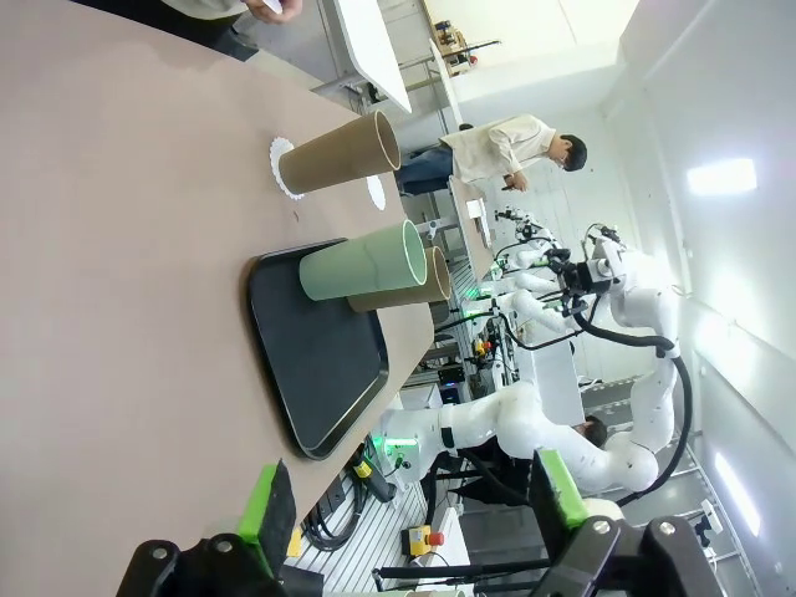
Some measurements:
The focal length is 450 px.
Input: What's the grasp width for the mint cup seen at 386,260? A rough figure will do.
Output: about 3 in
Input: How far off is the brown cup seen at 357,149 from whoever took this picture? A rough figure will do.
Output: about 22 in
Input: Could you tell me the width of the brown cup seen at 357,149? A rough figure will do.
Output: about 3 in
